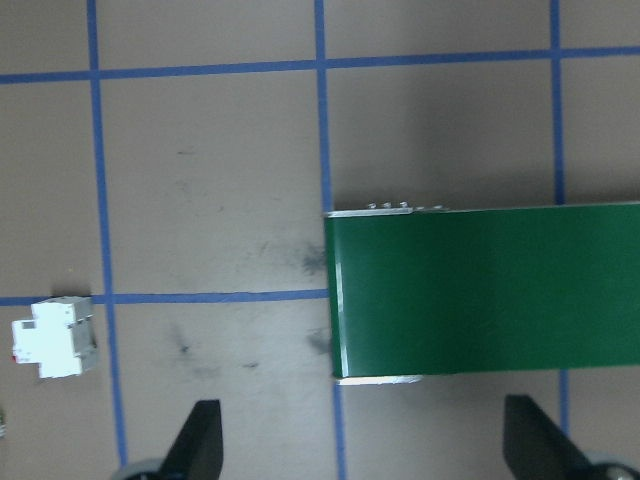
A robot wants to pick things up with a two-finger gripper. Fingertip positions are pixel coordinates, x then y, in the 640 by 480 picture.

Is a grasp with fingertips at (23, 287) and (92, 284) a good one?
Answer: No

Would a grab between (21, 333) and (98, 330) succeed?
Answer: Yes

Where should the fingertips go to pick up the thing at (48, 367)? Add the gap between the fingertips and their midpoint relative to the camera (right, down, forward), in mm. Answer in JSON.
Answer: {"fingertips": [[26, 315], [101, 351]], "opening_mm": 90, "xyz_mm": [-281, 104, 495]}

